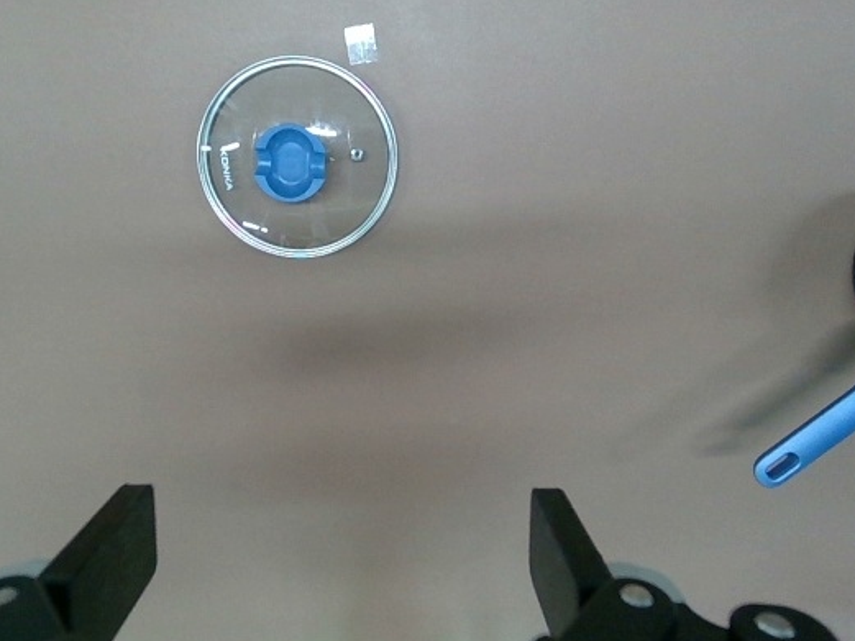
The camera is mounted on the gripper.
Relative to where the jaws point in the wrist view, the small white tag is 21.1 centimeters up.
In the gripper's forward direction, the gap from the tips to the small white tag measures 37.8 centimeters.
